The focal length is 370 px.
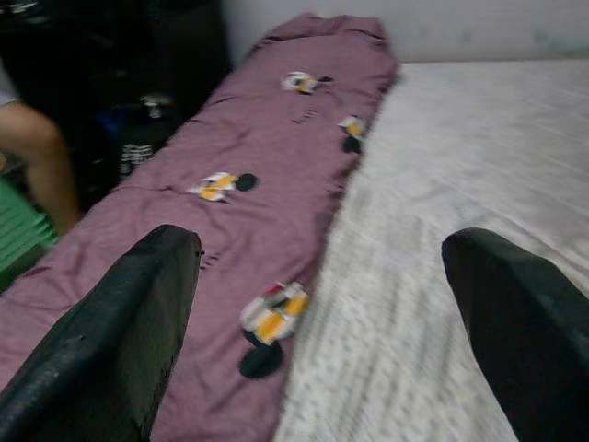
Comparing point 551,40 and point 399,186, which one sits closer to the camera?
point 399,186

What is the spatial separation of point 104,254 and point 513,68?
1084mm

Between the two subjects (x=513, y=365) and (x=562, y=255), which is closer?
(x=513, y=365)

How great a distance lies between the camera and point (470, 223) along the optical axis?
0.569 m

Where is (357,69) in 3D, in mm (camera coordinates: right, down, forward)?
(169, -403, 1006)

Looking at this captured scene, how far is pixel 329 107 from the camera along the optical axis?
0.897m

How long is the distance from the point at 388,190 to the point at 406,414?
386 mm

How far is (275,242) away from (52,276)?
0.343 metres

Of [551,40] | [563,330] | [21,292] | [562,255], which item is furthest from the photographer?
[551,40]

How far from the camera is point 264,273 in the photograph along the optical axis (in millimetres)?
511

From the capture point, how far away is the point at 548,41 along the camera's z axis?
1025mm

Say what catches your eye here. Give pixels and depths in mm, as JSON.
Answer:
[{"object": "blanket", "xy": [268, 176], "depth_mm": 708}]

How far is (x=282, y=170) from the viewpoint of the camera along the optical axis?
715 millimetres

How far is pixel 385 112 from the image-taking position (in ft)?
2.963

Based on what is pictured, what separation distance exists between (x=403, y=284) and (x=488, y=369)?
42.8 cm

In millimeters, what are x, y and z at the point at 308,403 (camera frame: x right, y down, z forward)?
(15, 194, 393)

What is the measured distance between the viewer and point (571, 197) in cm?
58.3

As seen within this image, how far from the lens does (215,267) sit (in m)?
0.535
